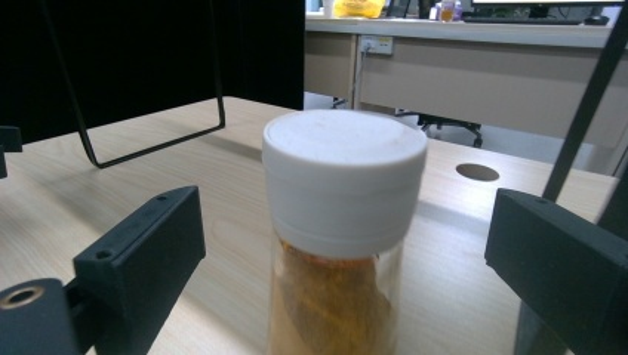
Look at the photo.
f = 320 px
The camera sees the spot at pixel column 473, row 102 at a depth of 1403 millimetres.
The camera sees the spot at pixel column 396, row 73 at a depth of 1575 millimetres.
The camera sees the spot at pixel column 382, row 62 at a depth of 1600 millimetres.
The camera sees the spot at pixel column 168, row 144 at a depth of 397 millimetres.
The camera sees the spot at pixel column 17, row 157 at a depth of 365 millimetres.
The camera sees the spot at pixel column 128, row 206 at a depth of 280 millimetres.
